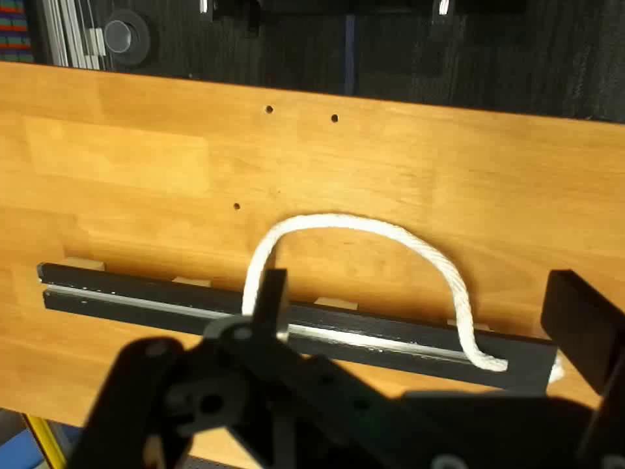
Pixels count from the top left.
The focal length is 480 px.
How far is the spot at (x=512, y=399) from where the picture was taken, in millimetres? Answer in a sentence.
Seen from the camera, the spot at (x=512, y=399) lies at a depth of 94 mm.
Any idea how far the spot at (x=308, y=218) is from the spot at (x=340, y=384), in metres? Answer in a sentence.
The estimated distance from the spot at (x=340, y=384) to the spot at (x=308, y=218) is 0.504 m.
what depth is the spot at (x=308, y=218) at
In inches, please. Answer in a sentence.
From the lens, the spot at (x=308, y=218) is about 23.3 in away.
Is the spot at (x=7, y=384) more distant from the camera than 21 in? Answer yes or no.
Yes
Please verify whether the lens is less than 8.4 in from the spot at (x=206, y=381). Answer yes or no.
Yes
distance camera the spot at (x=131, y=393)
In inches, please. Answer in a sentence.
The distance between the lens and the spot at (x=131, y=393) is 3.7 in.
